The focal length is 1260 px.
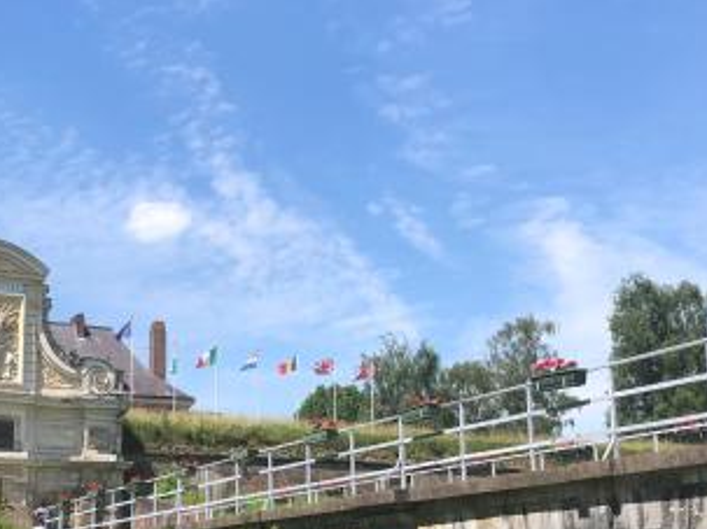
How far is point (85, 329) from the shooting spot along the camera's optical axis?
50.3m

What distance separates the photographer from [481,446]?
49.1 metres

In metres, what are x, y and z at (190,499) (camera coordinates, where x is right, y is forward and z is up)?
(-4.23, 32.02, -6.10)

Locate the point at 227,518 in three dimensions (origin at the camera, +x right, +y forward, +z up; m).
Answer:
(-1.89, 18.58, -3.82)

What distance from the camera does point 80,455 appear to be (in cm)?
3961

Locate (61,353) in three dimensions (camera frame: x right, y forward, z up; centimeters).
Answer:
(-965, 4102, -292)

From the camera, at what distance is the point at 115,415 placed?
40550mm

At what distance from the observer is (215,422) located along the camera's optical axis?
152 feet

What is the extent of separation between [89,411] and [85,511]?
1152 cm

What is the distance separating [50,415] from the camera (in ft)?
131

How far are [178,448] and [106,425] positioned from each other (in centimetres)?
384

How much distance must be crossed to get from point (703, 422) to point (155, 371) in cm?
4646

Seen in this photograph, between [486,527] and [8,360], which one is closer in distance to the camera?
[486,527]

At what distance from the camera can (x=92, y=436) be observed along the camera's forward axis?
40.1 m

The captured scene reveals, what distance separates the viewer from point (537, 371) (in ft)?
41.7

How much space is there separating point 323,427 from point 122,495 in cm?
1304

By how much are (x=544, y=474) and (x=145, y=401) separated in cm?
3886

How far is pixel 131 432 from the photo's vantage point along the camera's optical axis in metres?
43.1

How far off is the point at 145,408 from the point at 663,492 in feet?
128
